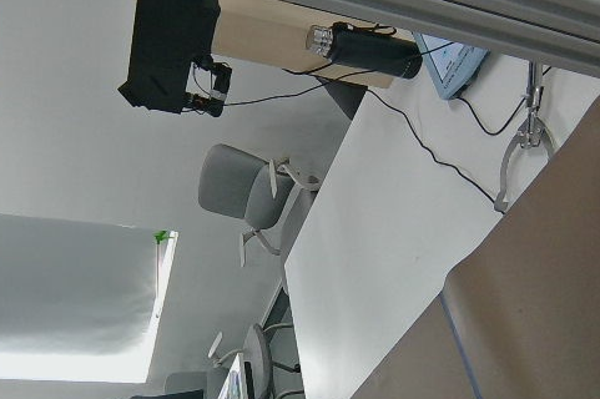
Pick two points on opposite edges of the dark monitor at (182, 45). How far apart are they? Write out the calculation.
Actual size ≈ 14.6 cm
Opposite edges: (133, 36), (210, 51)
Size in the image = sqrt((210 - 133)^2 + (51 - 36)^2) = 78 px
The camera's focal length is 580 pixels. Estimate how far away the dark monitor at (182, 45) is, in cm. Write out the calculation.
Distance = focal length * actual size / size in the image = 580 * 14.6 / 78 = 108.6 cm
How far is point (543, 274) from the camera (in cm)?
64.1
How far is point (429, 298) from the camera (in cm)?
104.4
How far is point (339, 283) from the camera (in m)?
1.424
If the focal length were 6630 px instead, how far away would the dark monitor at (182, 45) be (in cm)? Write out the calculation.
Distance = focal length * actual size / size in the image = 6630 * 14.6 / 78 = 1241.0 cm
